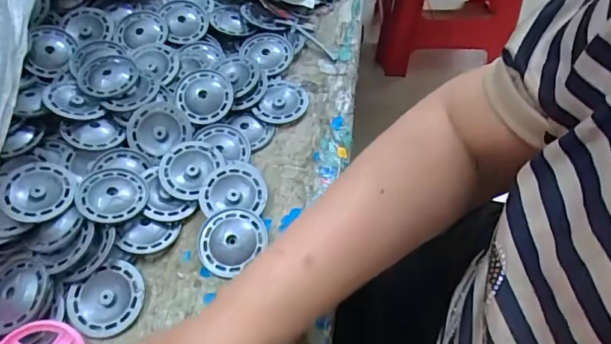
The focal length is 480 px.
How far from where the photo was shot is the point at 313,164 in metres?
0.446

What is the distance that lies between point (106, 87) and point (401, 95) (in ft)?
3.405

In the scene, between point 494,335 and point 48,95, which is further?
point 48,95

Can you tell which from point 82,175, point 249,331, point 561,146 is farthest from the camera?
point 82,175

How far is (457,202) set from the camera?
0.317m

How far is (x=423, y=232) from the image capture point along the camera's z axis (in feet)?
1.045

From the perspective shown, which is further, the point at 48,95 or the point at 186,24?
the point at 186,24

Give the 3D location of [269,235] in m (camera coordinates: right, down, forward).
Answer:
(-0.030, 0.053, 0.404)

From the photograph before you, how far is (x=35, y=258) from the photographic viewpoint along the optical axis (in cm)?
37.7

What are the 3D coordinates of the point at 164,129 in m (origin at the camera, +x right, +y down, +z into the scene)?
(-0.132, -0.040, 0.444)

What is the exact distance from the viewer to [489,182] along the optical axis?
1.024 feet

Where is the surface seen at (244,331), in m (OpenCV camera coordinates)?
(-0.034, 0.088, 0.265)

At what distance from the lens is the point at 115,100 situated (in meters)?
0.449

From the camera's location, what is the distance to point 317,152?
453 mm

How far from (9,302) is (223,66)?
29.0cm

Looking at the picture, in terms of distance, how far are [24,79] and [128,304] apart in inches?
10.07

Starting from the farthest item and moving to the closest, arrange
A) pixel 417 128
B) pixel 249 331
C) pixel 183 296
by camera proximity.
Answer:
pixel 183 296 > pixel 417 128 > pixel 249 331

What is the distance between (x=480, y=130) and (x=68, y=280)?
32.1 cm

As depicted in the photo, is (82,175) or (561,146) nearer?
(561,146)

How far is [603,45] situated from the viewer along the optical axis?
0.736 ft

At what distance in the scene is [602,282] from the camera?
20.5 centimetres

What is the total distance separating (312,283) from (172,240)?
0.167 m

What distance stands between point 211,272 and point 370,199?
0.512ft
